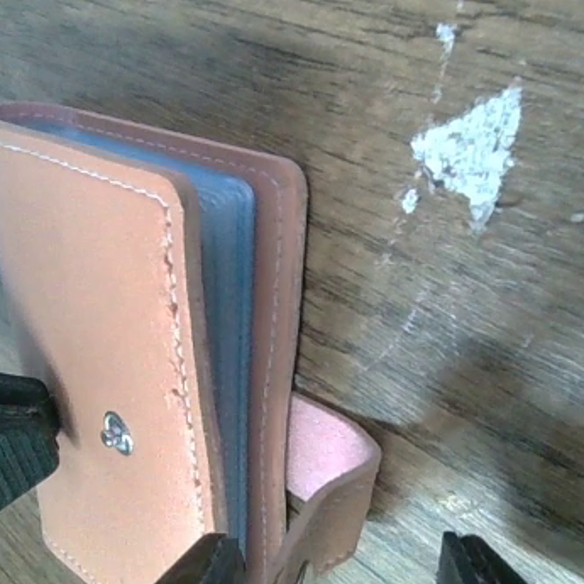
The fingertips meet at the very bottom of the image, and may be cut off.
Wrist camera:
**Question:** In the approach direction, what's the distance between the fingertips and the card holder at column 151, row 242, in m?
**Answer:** 0.016m

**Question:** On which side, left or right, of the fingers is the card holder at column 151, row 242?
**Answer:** left

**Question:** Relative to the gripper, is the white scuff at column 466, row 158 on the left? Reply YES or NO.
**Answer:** NO

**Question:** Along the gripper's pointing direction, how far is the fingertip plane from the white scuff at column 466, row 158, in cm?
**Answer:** 1.7cm

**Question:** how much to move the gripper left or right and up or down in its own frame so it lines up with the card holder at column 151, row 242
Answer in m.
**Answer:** left: 0.026m; up: 0.044m

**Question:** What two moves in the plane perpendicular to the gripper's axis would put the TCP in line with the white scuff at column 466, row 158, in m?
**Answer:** right: 0.016m; up: 0.056m

